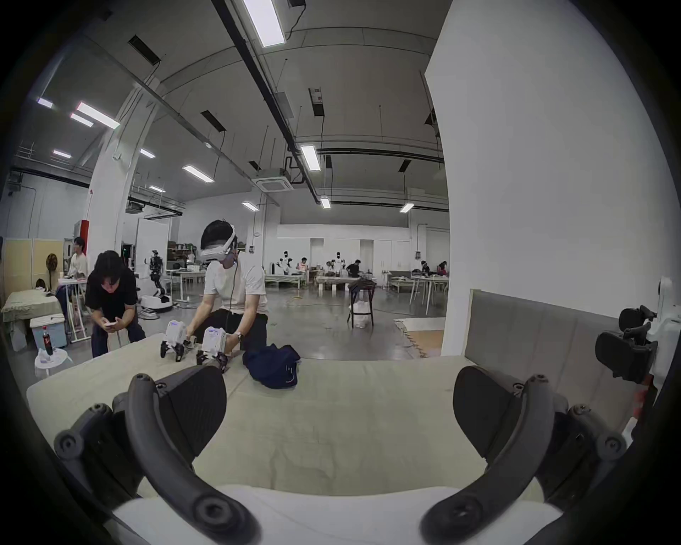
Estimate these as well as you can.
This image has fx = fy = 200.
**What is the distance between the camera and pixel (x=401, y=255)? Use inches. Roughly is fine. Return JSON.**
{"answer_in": 359}

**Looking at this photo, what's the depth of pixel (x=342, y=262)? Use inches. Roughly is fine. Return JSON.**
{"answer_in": 356}

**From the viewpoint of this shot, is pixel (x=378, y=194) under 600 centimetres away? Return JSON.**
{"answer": false}

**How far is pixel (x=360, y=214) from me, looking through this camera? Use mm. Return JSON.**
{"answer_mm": 9199}

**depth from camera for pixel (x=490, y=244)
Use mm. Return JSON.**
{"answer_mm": 925}

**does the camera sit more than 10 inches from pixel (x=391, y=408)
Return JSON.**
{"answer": true}

